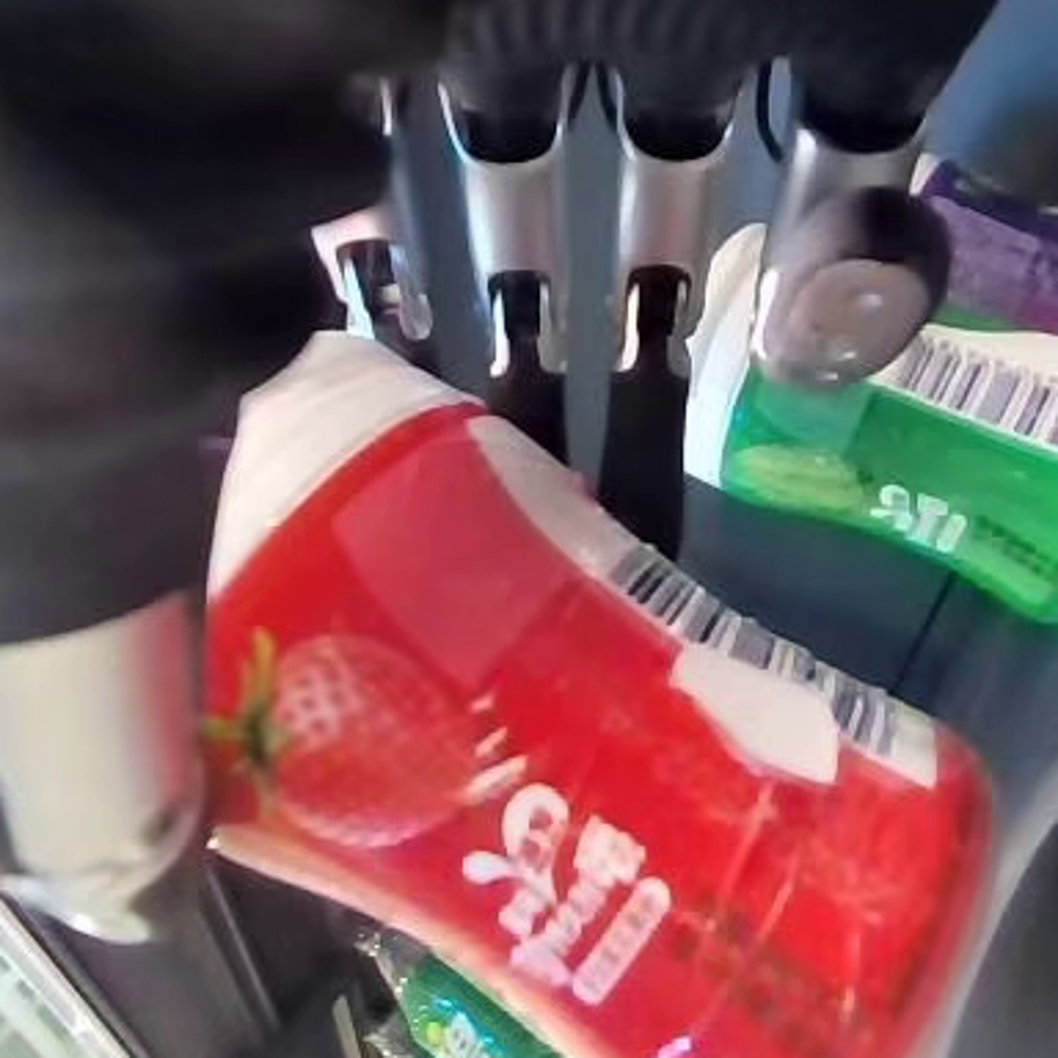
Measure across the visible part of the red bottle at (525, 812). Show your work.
True span ≈ 4.9 cm
Edges: (437, 951), (679, 573)
Apparent span = √((679 − 437)² + (951 − 573)²) = 449 px
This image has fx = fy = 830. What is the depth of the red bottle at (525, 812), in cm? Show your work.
Distance from the camera = focal length × true span ÷ apparent span = 830 × 4.9 ÷ 449 = 9.1 cm
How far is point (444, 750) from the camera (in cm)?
8.6
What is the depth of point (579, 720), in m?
0.088
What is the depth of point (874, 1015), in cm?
8.1
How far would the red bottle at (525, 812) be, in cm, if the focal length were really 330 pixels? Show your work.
Distance from the camera = focal length × true span ÷ apparent span = 330 × 4.9 ÷ 449 = 3.6 cm
